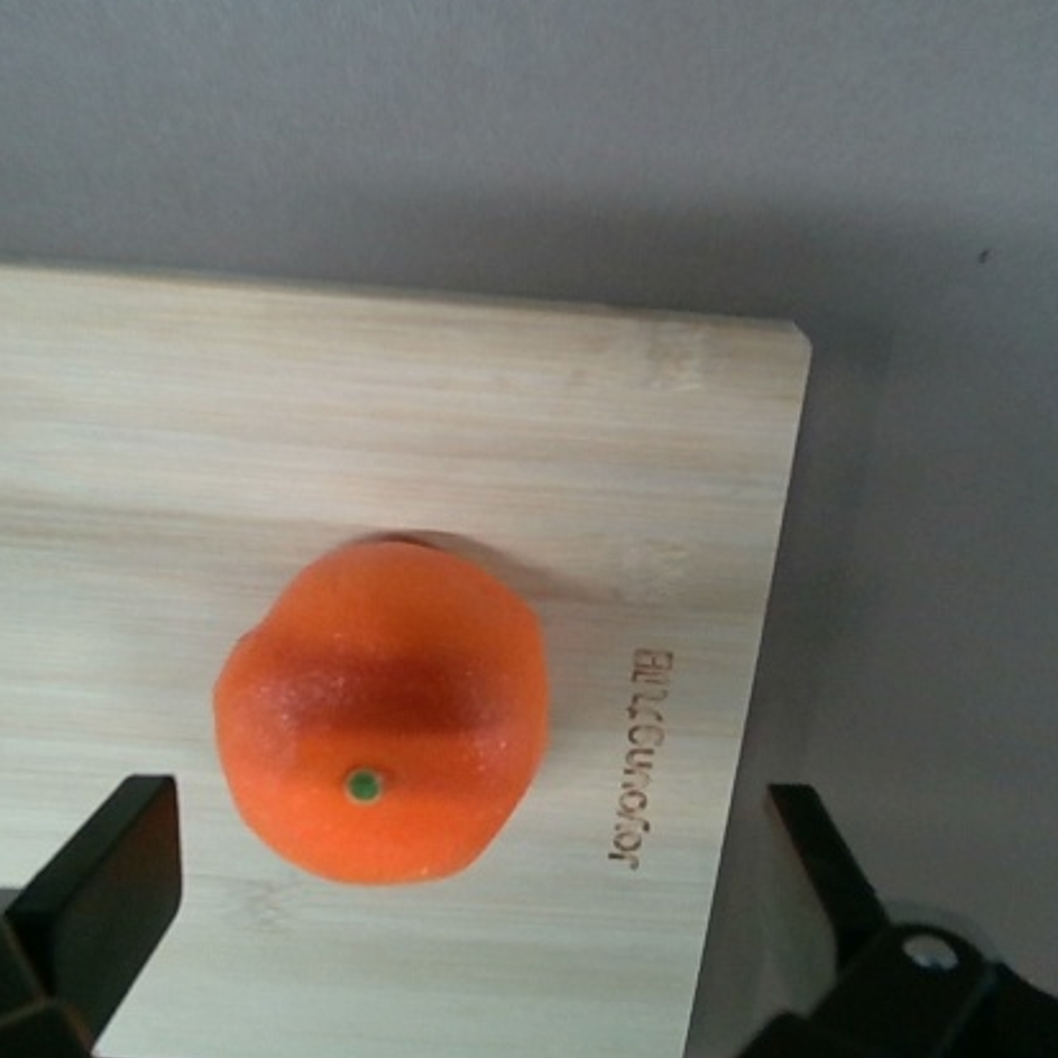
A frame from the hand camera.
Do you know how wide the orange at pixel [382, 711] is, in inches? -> About 2.6 inches across.
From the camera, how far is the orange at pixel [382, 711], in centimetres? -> About 20.0 centimetres.
